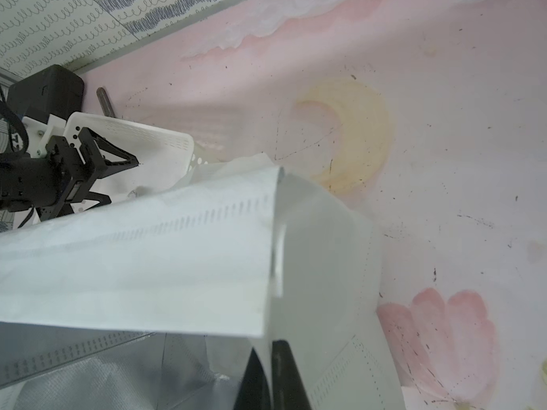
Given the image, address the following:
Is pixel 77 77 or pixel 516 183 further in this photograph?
pixel 77 77

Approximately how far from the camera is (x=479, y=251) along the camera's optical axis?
0.901 feet

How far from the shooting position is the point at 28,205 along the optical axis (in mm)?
301

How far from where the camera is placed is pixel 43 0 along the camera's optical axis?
1.582 ft

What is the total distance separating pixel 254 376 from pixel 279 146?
33.0 cm

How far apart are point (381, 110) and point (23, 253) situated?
354 mm

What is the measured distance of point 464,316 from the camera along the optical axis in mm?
271

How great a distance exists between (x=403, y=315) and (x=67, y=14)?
29.31 inches

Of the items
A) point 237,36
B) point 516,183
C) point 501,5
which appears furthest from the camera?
point 237,36

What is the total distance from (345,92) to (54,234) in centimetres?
34.8

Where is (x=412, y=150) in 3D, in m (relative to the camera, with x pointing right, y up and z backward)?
(0.162, 0.059, -0.314)

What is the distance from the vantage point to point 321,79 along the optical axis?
0.375 m

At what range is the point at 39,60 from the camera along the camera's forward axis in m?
0.621

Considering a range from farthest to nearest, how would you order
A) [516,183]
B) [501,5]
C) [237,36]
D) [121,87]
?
[121,87]
[237,36]
[501,5]
[516,183]

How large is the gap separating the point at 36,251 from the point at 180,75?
46.2cm

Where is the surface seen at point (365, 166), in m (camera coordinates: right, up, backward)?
(0.113, 0.045, -0.332)

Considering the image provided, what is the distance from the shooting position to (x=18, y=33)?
0.545 meters

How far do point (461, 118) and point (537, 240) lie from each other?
5.32 inches

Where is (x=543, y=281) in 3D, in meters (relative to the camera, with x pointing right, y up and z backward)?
(0.250, -0.066, -0.253)

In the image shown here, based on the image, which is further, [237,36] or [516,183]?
[237,36]

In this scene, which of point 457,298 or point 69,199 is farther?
point 69,199

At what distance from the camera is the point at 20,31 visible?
54.0 cm

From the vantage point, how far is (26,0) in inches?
18.85
